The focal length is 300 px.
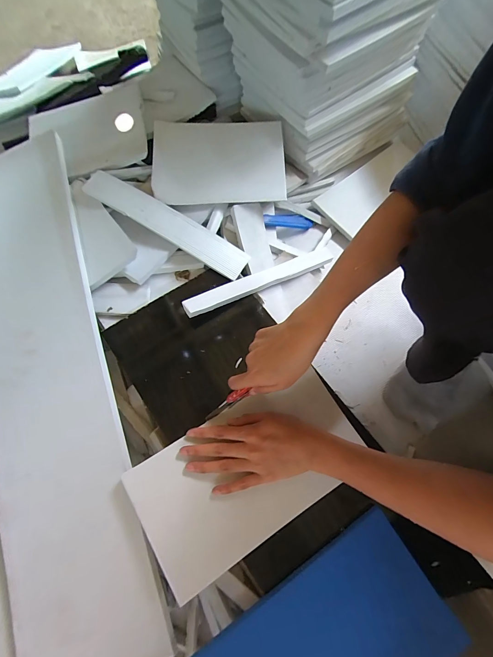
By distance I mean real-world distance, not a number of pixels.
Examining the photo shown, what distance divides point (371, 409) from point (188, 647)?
394 mm

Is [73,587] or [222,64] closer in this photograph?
[73,587]

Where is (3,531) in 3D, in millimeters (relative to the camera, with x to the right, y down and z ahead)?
(-315, 263, 388)

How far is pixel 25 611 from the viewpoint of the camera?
14.35 inches

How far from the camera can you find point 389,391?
1.605ft

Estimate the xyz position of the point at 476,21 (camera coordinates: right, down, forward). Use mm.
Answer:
(475, -635, 626)

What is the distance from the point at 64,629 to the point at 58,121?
770 mm

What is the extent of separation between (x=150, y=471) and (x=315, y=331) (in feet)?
0.869

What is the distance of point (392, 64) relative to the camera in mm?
541

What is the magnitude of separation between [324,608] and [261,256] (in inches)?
18.85

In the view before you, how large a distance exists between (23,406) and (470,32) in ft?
3.585

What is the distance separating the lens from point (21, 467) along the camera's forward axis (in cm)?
40.7

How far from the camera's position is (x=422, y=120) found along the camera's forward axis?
74.0cm

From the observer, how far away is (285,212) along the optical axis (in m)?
0.597

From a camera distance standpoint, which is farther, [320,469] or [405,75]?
[405,75]

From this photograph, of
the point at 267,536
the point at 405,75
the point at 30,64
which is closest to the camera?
the point at 267,536

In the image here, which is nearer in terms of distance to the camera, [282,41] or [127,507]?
[127,507]

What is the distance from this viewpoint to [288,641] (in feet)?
1.086

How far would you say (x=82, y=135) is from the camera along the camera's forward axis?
1.792ft

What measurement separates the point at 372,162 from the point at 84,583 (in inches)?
34.15

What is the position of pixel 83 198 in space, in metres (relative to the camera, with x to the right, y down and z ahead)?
(-0.263, -0.209, 0.483)

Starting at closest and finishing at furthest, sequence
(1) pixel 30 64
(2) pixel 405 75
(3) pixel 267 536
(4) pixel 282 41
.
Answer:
(3) pixel 267 536, (4) pixel 282 41, (2) pixel 405 75, (1) pixel 30 64

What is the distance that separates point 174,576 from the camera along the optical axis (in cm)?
33.7
